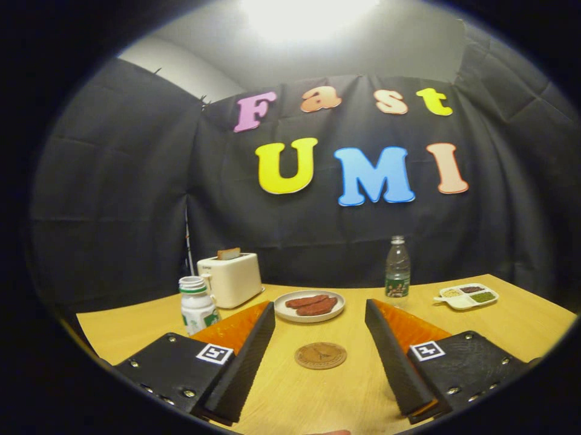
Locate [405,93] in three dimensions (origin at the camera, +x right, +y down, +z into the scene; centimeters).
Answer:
(58.6, -81.3, 74.9)

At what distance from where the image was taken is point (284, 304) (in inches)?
19.33

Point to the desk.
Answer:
(534,320)

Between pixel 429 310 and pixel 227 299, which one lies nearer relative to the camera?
pixel 429 310

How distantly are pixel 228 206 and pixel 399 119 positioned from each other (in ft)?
3.215

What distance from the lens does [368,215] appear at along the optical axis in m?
0.774

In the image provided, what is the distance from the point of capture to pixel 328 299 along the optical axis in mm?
483

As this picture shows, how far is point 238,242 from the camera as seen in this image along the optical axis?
935 mm

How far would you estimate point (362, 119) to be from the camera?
0.822 meters

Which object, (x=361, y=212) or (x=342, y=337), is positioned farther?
(x=361, y=212)

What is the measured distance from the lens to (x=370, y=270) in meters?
0.747

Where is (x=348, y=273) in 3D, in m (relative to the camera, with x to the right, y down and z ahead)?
(0.239, 0.273, 0.774)

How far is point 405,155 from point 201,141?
1118 mm

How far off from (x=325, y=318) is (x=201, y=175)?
3.274ft

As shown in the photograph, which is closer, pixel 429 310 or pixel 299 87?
pixel 429 310

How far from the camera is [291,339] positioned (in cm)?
32.5

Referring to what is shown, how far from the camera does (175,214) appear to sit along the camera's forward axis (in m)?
0.948

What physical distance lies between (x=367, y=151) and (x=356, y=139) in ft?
0.305
